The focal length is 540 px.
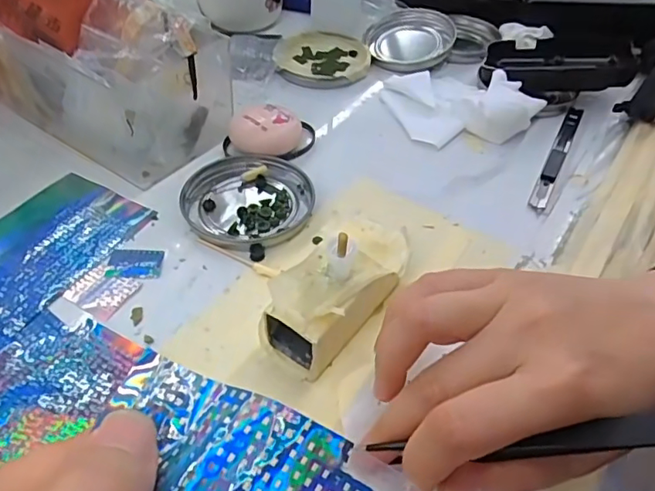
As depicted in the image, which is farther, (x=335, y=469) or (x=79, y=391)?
(x=79, y=391)

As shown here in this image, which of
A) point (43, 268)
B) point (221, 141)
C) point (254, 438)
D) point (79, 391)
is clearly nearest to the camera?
point (254, 438)

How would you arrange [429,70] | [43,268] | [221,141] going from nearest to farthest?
[43,268] → [221,141] → [429,70]

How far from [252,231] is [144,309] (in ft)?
0.25

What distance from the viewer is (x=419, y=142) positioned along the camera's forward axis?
0.39 metres

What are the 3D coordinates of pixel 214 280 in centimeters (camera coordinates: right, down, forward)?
(-6.1, 1.9, 29.6)

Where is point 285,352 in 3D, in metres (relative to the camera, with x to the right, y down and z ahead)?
(-0.020, 0.052, 0.263)

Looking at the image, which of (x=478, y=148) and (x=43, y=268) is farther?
(x=478, y=148)

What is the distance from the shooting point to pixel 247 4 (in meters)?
0.49

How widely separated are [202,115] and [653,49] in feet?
1.21

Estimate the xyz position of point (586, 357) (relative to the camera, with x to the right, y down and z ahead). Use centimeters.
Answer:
(8.8, 3.8, 18.4)

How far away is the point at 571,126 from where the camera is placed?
1.353 feet

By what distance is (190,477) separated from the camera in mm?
120

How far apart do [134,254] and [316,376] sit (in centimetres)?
12.9

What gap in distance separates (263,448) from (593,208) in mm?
290

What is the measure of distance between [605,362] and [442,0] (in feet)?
1.43

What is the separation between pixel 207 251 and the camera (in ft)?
1.01

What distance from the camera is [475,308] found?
0.20 meters

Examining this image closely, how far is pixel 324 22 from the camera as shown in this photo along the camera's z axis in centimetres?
51.5

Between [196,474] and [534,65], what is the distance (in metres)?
0.43

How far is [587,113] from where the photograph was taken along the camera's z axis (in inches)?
16.50

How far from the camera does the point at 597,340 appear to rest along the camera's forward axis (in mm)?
189

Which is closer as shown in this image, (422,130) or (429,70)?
(422,130)
